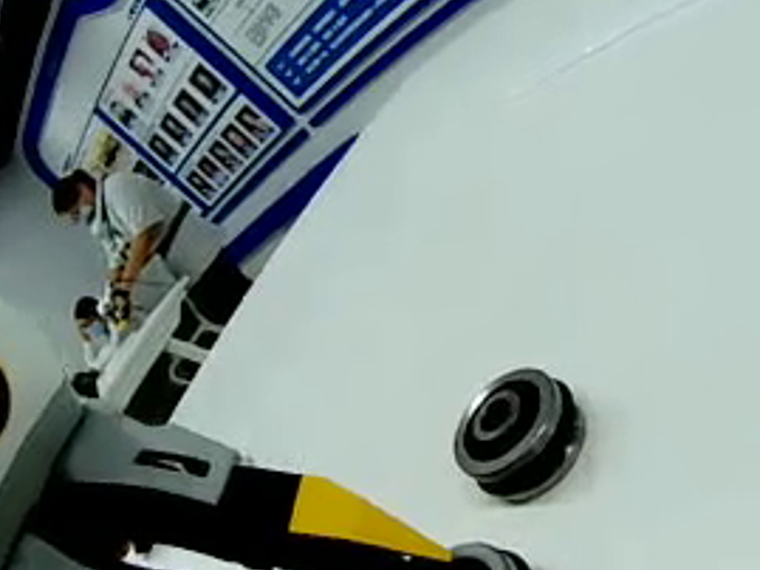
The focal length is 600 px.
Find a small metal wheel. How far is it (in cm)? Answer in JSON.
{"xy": [518, 438], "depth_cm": 18.4}
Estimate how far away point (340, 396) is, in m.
0.347
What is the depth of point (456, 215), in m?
0.407
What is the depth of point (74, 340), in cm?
369.8
